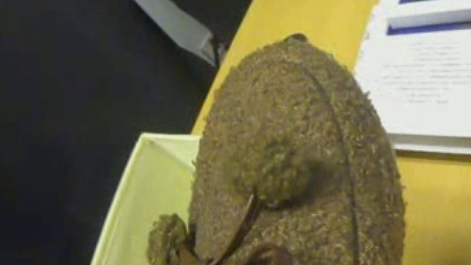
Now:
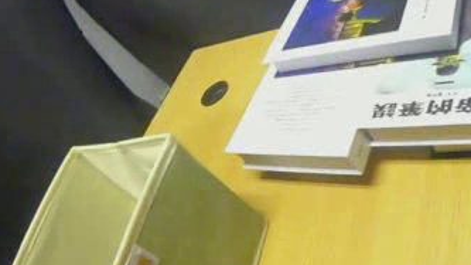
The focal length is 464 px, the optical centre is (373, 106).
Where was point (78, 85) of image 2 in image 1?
[125, 49]
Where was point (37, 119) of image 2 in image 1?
[80, 91]
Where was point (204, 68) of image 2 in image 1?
[270, 19]
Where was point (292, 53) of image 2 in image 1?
[412, 7]
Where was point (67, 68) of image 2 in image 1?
[107, 27]
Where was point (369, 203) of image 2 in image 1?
out of view
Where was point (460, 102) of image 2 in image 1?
out of view
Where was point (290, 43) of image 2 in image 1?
out of view
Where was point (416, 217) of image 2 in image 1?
out of view
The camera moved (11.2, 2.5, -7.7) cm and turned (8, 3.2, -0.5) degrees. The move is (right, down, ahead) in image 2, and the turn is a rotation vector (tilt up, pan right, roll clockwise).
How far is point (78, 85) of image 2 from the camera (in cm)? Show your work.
In image 1: (125, 49)
Lens distortion: too large to triangulate
Estimated depth ≈ 99.3 cm
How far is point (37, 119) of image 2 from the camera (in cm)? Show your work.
In image 1: (80, 91)
Lens distortion: too large to triangulate
Estimated depth ≈ 88.2 cm
